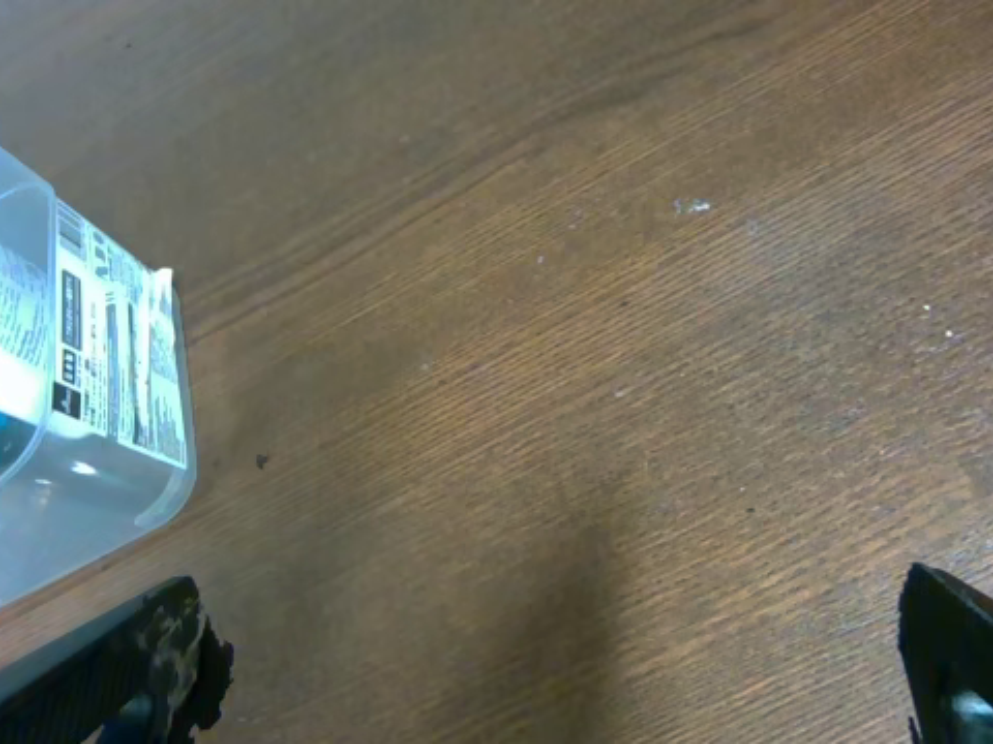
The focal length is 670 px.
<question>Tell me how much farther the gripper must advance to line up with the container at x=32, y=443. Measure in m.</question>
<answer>About 0.085 metres</answer>
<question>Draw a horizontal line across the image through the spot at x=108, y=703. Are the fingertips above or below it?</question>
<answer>Above</answer>
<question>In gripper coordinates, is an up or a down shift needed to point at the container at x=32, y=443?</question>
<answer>Down</answer>
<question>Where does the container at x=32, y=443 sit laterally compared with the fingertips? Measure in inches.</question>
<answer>5.4 inches left</answer>
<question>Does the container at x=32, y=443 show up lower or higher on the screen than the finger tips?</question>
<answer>Higher</answer>
